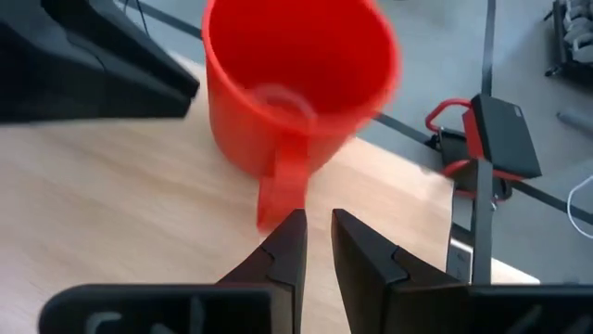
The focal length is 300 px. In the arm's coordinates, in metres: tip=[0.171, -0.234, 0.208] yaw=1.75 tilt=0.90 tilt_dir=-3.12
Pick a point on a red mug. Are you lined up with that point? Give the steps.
Red mug: pixel (303, 61)
Going straight down, the gripper lands at: (287, 265)
Offset right in the image ≈ 0.000 m
Offset up in the image ≈ 0.112 m
Image right, in the arm's axes = (cos(yaw), sin(yaw)) = (cos(1.75), sin(1.75)) = (-0.178, 0.984)
Image up, in the arm's axes = (-sin(yaw), cos(yaw)) = (-0.984, -0.178)
Move = offset right × image right + offset up × image up = 0.000 × (-0.178, 0.984) + 0.112 × (-0.984, -0.178) = (-0.110, -0.020) m
New position = tip + move = (0.171, -0.234) + (-0.110, -0.020) = (0.061, -0.254) m
Distance to move = √((-0.110)² + (-0.020)²) = 0.112 m
Lined up (within 0.02 m)? 0.112 ≥ 0.02, so no
